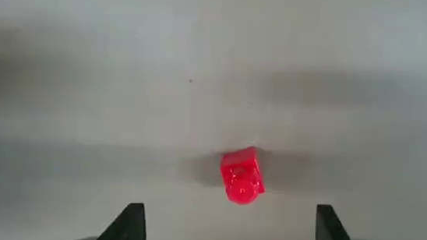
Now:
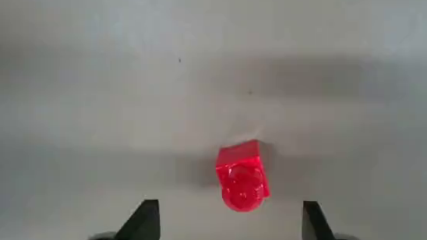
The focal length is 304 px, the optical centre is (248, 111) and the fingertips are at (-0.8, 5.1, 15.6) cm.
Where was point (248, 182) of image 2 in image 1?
[247, 179]
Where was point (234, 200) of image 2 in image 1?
[235, 194]
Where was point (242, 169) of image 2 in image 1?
[242, 169]
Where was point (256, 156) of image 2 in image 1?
[253, 159]
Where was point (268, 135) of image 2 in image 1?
[267, 140]
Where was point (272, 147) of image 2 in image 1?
[268, 151]
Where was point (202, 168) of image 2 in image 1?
[206, 167]
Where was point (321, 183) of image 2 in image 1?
[320, 180]
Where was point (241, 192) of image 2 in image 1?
[241, 187]
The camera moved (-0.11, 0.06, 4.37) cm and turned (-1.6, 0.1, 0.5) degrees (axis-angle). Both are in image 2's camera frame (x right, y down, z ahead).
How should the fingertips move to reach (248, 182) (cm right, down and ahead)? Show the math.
Same point in image 1: (247, 179)
Lens distortion: small
With the camera's turn undone = (247, 179) rotated by (1.6, -0.1, -0.5) degrees = (247, 170)
Disparity in y = 170 - 182 = -12 px
Pixels from centre = 170 - 111 = 59 px
Depth = (focal length * move down - pixels from centre * move ahead) / disparity = (304 * 0.06 - 59 * 4.37) / (-12) = (18.24 - 257.83) / (-12) = -239.59 / (-12) = 20.0 cm
Right of the camera = (x - centre x) * depth / focal length = (248 - 248) * 20.0 / 304 = 0.0 cm
Down from the camera = (y - centre y) * depth / focal length = (182 - 111) * 20.0 / 304 = 4.7 cm
From the fingertips = (right, down, depth) - fingertips = (0.0, 4.7, 20.0) - (-0.8, 5.1, 15.6) = (0.8, -0.4, 4.4) cm
Between the fingers? no
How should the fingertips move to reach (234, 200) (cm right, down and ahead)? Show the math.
Same point in image 1: (235, 194)
Lens distortion: small
With the camera's turn undone = (235, 194) rotated by (1.6, -0.1, -0.5) degrees = (235, 185)
Disparity in y = 185 - 200 = -15 px
Pixels from centre = 185 - 111 = 74 px
Depth = (focal length * move down - pixels from centre * move ahead) / disparity = (304 * 0.06 - 74 * 4.37) / (-15) = (18.24 - 323.38) / (-15) = -305.14 / (-15) = 20.3 cm
Right of the camera = (x - centre x) * depth / focal length = (234 - 248) * 20.3 / 304 = -0.9 cm
Down from the camera = (y - centre y) * depth / focal length = (200 - 111) * 20.3 / 304 = 5.9 cm
From the fingertips = (right, down, depth) - fingertips = (-0.9, 5.9, 20.3) - (-0.8, 5.1, 15.6) = (-0.1, 0.8, 4.7) cm
Between the fingers? no
